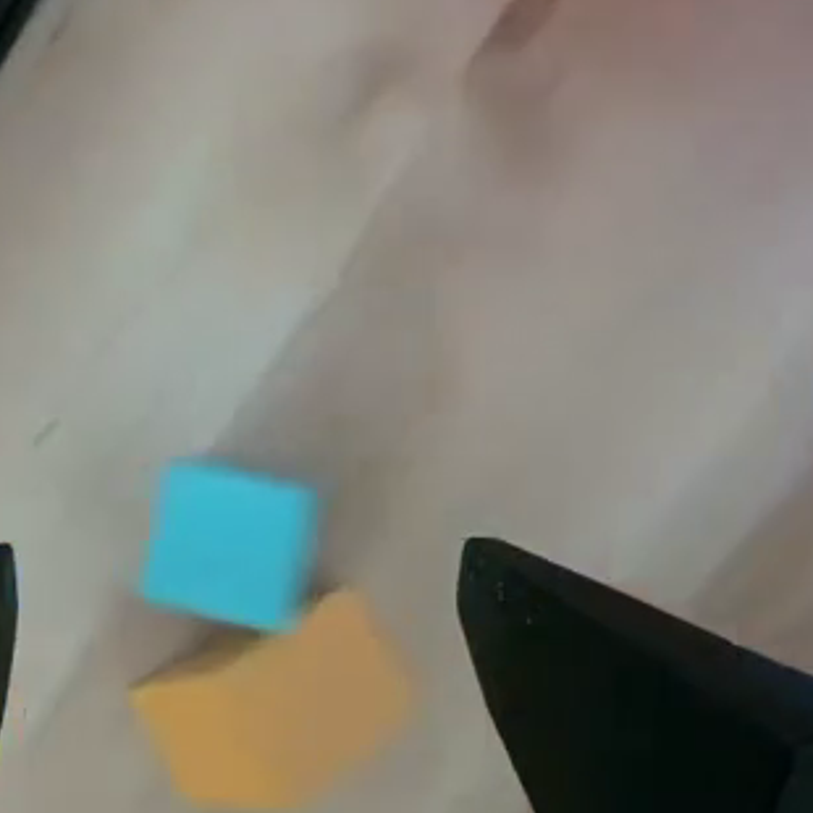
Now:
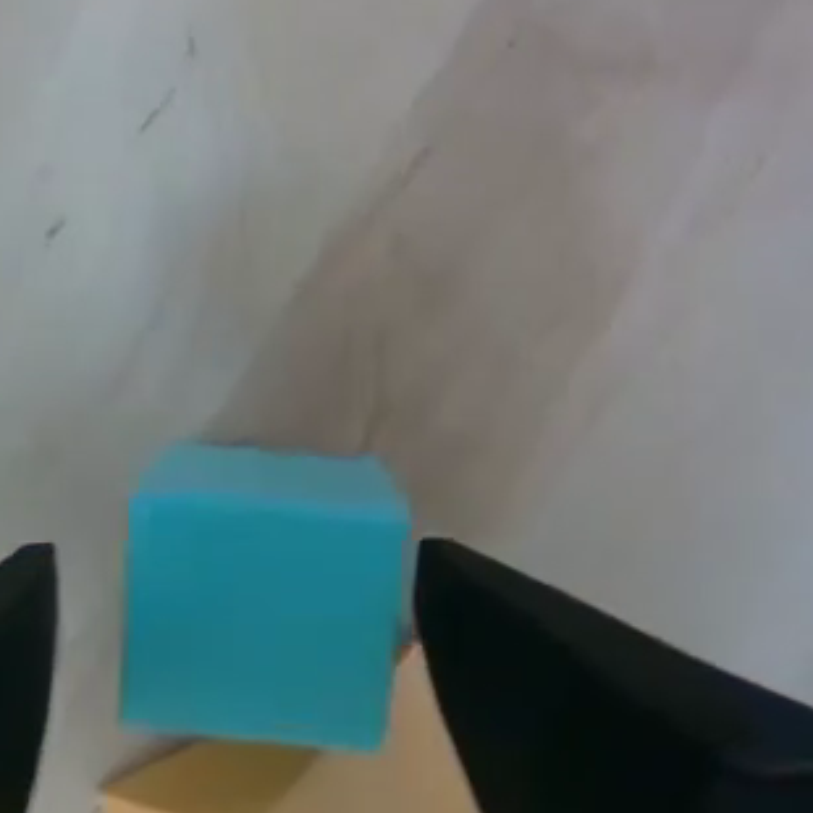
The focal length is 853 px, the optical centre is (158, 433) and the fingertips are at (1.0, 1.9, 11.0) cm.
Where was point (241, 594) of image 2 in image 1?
[214, 529]
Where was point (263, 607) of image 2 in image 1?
[226, 537]
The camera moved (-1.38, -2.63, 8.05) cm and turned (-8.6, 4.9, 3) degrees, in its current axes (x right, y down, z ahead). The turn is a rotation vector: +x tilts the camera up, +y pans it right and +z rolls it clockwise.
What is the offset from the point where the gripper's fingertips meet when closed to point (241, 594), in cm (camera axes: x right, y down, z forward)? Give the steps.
Match in image 1: (214, 529)
Lens distortion: small
Without the rotation = (214, 529) rotated by (8.6, -4.9, -3) degrees = (142, 399)
Disparity in y = 399 - 594 = -195 px
Pixels from centre = 399 - 433 = -34 px
Depth = (focal length · move down - pixels from centre · move ahead) / disparity = (853 · (-2.63) - (-34) · 8.05) / (-195) = (-2243.39 - (-273.7)) / (-195) = -1969.69 / (-195) = 10.1 cm
Right of the camera = (x - centre x) · depth / focal length = (241 - 158) · 10.1 / 853 = 1.0 cm
Down from the camera = (y - centre y) · depth / focal length = (594 - 433) · 10.1 / 853 = 1.9 cm
From the fingertips = (right, down, depth) - fingertips = (1.0, 1.9, 10.1) - (1.0, 1.9, 11.0) = (0.0, 0.0, -0.9) cm
Between the fingers? yes
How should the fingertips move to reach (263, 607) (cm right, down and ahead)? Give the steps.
Match in image 1: (226, 537)
Lens distortion: small
Without the rotation = (226, 537) rotated by (8.6, -4.9, -3) degrees = (155, 407)
Disparity in y = 407 - 607 = -200 px
Pixels from centre = 407 - 433 = -26 px
Depth = (focal length · move down - pixels from centre · move ahead) / disparity = (853 · (-2.63) - (-26) · 8.05) / (-200) = (-2243.39 - (-209.3)) / (-200) = -2034.09 / (-200) = 10.2 cm
Right of the camera = (x - centre x) · depth / focal length = (263 - 158) · 10.2 / 853 = 1.3 cm
Down from the camera = (y - centre y) · depth / focal length = (607 - 433) · 10.2 / 853 = 2.1 cm
From the fingertips = (right, down, depth) - fingertips = (1.3, 2.1, 10.2) - (1.0, 1.9, 11.0) = (0.3, 0.2, -0.8) cm
Between the fingers? yes
